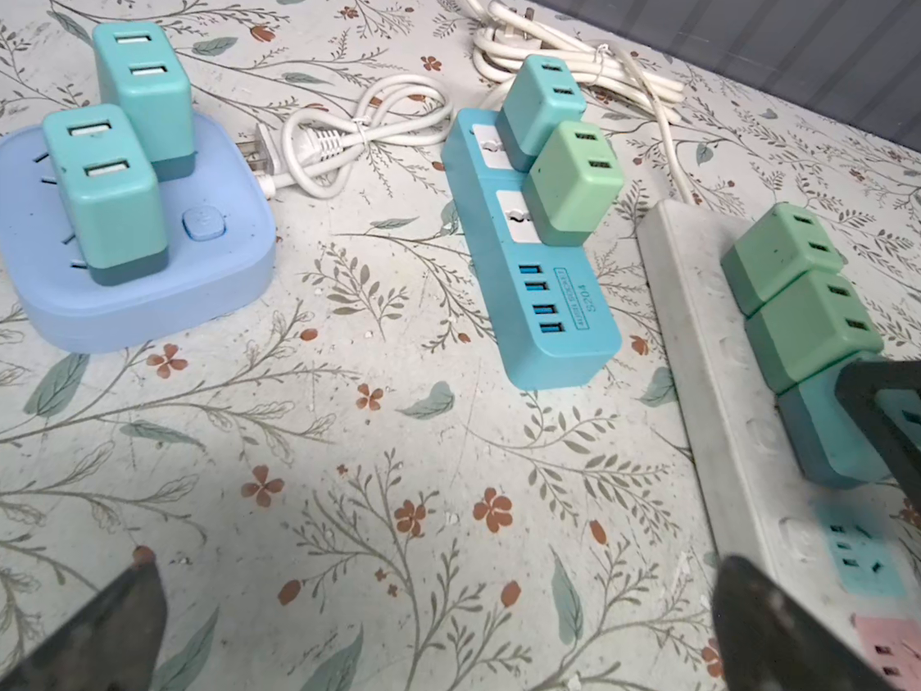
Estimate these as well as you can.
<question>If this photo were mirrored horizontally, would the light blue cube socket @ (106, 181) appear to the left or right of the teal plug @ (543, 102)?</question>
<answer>Right.</answer>
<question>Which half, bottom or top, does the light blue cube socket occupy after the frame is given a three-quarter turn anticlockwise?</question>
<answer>Top.</answer>
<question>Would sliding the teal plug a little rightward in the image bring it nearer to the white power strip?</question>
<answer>Yes.</answer>
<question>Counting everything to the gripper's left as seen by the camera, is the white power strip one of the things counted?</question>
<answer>No.</answer>
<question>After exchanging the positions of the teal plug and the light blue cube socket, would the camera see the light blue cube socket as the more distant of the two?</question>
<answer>Yes.</answer>
